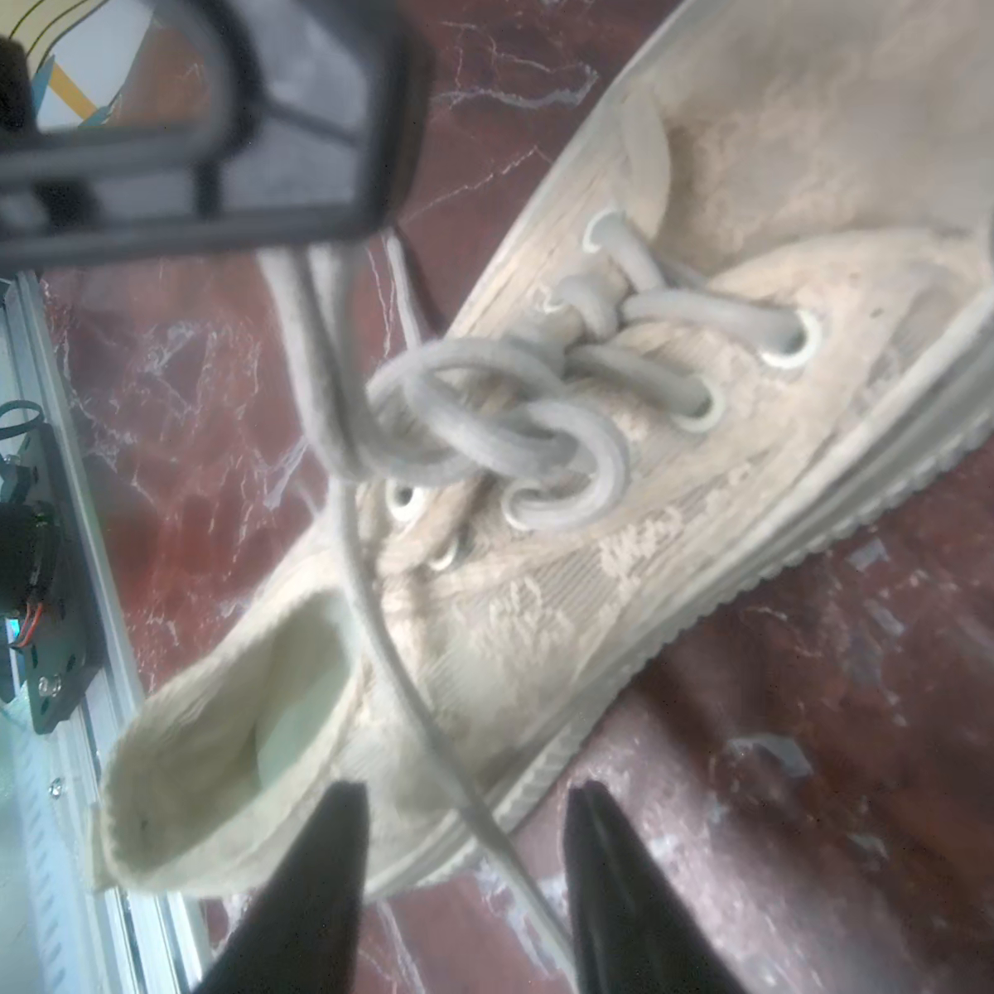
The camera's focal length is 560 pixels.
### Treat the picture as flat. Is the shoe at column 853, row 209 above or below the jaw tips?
above

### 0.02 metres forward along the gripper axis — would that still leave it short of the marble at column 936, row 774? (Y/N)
N

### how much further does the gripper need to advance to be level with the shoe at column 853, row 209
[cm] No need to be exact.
4 centimetres

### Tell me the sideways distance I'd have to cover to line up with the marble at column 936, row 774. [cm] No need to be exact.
9 centimetres right

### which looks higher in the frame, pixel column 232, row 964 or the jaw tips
the jaw tips

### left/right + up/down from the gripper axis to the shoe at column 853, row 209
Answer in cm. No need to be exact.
6 centimetres right and 9 centimetres up

